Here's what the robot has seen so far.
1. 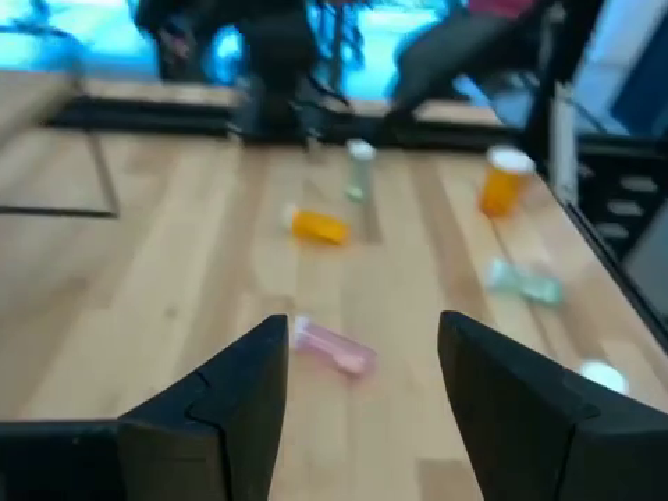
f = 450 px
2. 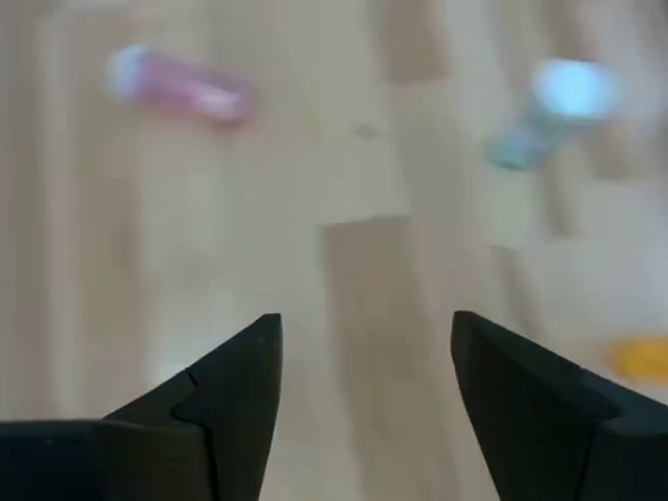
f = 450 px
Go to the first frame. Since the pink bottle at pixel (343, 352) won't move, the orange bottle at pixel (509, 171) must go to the left in the image to meet it.
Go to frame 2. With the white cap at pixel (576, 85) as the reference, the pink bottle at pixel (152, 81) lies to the left in the picture.
